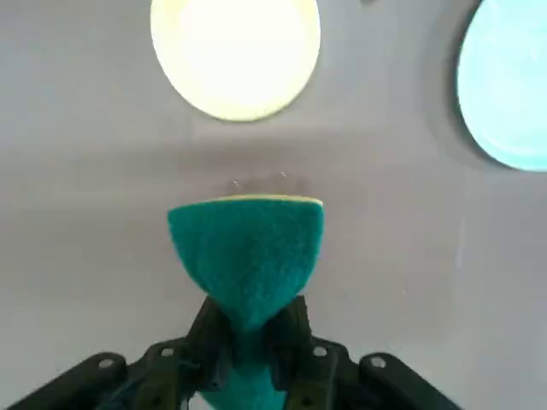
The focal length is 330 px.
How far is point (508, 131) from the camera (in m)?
0.300
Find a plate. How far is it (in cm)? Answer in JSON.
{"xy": [508, 84], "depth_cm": 28.8}
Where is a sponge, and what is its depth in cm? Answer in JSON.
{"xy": [246, 248], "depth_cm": 11.9}
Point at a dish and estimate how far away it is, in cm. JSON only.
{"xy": [235, 56], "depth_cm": 27.2}
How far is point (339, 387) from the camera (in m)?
0.095
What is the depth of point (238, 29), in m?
0.265
